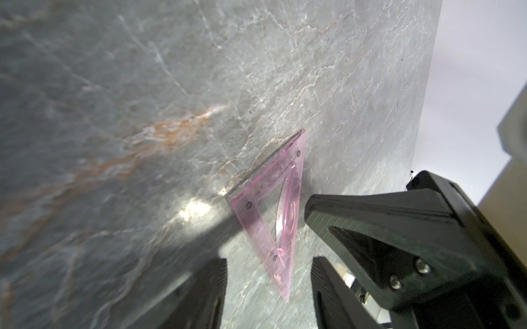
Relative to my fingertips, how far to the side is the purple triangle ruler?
0.9cm to the right
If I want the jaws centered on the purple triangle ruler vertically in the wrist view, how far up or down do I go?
3.1cm up
